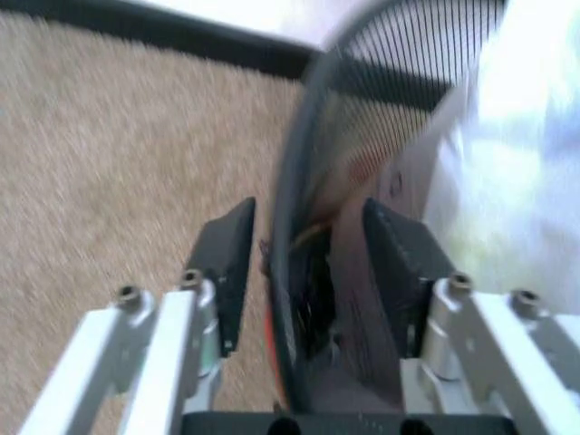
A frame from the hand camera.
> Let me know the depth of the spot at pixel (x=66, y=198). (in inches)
12.9 inches
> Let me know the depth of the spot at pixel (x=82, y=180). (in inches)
13.2 inches
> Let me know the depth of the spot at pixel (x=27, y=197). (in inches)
12.6 inches
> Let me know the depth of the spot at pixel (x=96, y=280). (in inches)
12.4 inches
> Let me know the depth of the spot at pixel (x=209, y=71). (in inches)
15.8 inches
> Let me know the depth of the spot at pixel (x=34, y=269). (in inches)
12.0 inches
